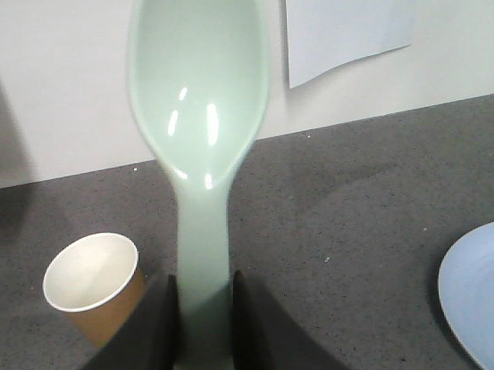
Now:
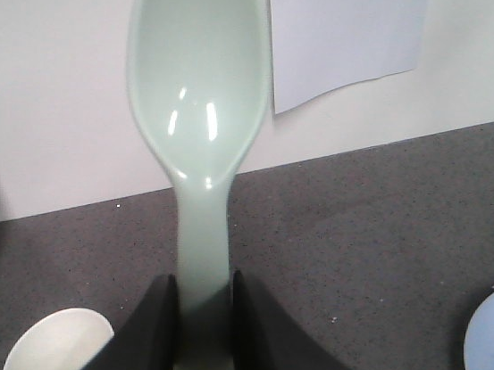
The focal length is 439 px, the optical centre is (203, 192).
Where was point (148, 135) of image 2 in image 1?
moved
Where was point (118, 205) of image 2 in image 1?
[135, 169]
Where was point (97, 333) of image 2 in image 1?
[122, 252]
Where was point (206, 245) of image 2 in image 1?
moved
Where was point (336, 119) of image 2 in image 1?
[336, 91]
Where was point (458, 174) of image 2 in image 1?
[447, 140]
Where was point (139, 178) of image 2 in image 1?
hidden
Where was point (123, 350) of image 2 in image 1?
on the gripper
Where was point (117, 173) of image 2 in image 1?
[134, 139]
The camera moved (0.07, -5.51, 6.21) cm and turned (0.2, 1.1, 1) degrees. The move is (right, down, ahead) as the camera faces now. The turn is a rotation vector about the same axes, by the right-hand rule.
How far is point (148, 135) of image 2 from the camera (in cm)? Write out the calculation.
Match in image 1: it moved, so can't triangulate
Estimated depth: about 12.6 cm
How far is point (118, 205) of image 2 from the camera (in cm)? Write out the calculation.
Match in image 1: (135, 169)
Lens distortion: small
With the camera's turn undone = (135, 169) rotated by (-0.2, -1.1, -1) degrees = (126, 172)
Disparity in y = 172 - 205 = -33 px
Pixels from centre = 172 - 192 = -20 px
Depth = (focal length * move down - pixels from centre * move ahead) / disparity = (439 * (-5.51) - (-20) * 6.21) / (-33) = (-2418.89 - (-124.2)) / (-33) = -2294.69 / (-33) = 69.5 cm
